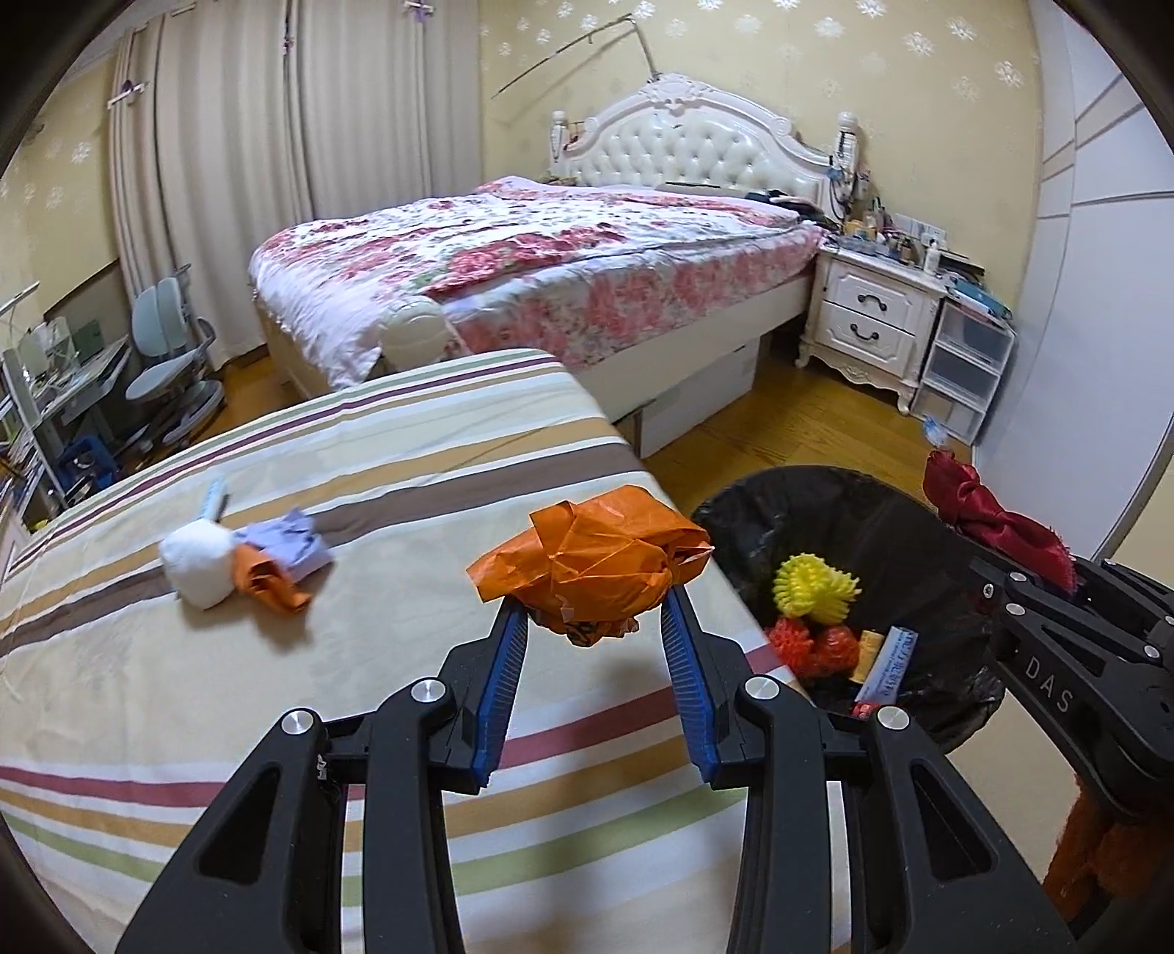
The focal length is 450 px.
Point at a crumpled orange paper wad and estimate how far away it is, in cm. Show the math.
Position in the image: (594, 562)
Edge pixels: (547, 506), (635, 618)
Size in the image = sqrt((635 - 547)^2 + (618 - 506)^2) = 142 px
Real size ≈ 3.5 cm
Depth = focal length * real size / size in the image = 450 * 3.5 / 142 = 11.1 cm
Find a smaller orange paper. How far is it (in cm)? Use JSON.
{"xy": [275, 584], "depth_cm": 15.9}
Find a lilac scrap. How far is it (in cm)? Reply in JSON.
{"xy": [293, 547], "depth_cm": 18.5}
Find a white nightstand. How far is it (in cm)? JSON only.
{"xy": [873, 316], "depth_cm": 138.7}
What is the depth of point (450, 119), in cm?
215.3
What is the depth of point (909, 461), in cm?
127.6
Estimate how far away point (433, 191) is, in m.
2.405
